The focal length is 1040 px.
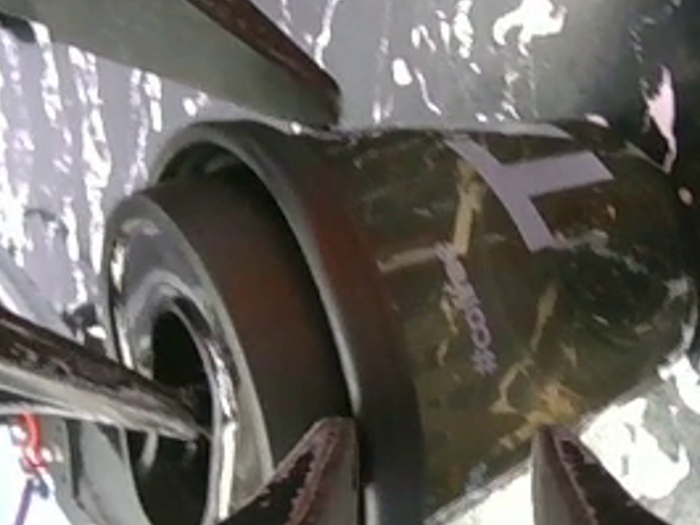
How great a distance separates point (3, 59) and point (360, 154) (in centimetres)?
45.4

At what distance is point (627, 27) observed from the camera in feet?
0.709

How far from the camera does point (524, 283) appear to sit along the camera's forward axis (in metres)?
0.170

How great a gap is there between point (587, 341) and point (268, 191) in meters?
0.062

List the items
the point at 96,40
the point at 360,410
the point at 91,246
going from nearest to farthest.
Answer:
the point at 360,410 → the point at 96,40 → the point at 91,246

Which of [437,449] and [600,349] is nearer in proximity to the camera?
[437,449]

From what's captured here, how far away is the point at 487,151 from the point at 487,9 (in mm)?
79

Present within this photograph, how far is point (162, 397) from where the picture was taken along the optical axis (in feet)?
0.587

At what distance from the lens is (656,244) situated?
0.648 feet

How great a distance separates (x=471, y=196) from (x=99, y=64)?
0.331 m

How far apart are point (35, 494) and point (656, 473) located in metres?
0.605

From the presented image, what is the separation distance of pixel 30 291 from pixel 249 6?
1.628 ft

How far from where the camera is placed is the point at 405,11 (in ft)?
0.913

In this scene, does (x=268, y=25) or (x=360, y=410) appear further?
(x=268, y=25)

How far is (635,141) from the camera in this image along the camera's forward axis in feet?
0.727

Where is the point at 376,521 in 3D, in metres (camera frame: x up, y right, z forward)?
(-0.039, 0.004, 0.155)

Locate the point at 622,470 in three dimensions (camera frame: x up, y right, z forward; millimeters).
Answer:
(-52, 67, 249)

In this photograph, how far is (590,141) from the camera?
209 mm

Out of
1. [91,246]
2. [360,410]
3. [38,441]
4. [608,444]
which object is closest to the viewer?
[360,410]

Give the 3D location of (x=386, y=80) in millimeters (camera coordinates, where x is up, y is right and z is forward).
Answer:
(51, 11, 292)

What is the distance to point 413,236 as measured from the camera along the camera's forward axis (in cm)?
16.2

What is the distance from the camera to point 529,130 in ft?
0.666

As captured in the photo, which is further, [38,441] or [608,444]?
[38,441]
